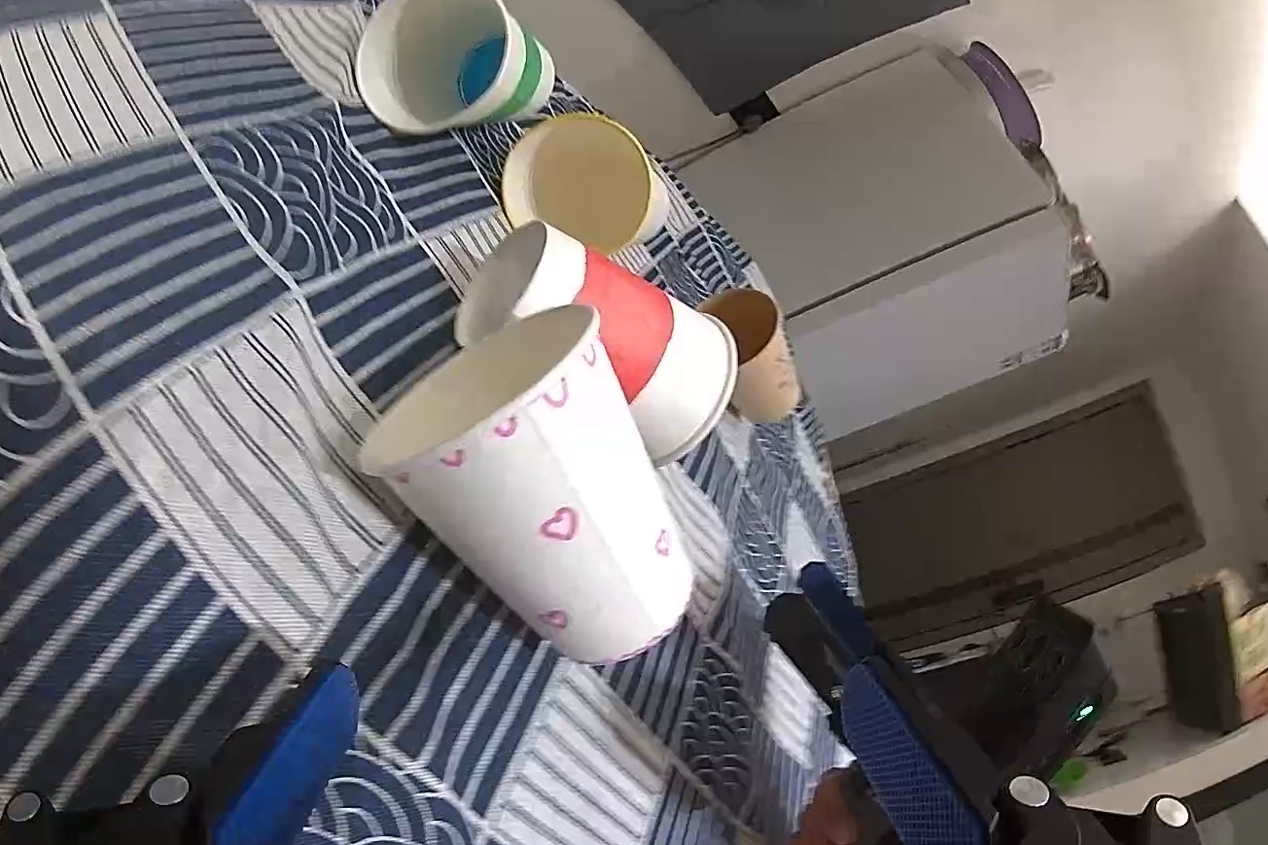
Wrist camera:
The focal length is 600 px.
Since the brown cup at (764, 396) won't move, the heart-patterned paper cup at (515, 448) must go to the right in the image to meet it.
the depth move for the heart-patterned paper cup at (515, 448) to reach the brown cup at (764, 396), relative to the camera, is farther
